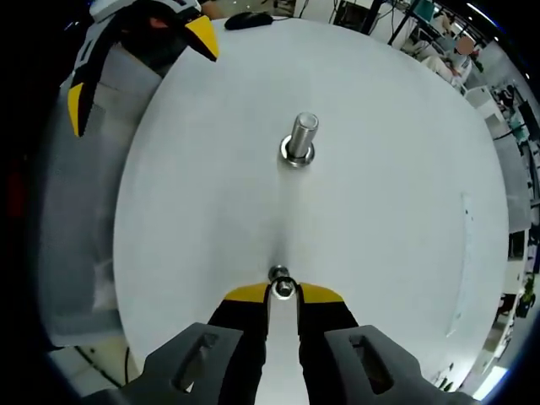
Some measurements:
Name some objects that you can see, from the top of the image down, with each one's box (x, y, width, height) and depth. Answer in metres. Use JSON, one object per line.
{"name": "silver metal cylinder", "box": [287, 112, 32, 47], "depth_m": 0.123}
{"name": "silver metal ring", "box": [279, 135, 36, 33], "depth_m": 0.170}
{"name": "silver metal ring", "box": [271, 280, 25, 20], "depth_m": 0.119}

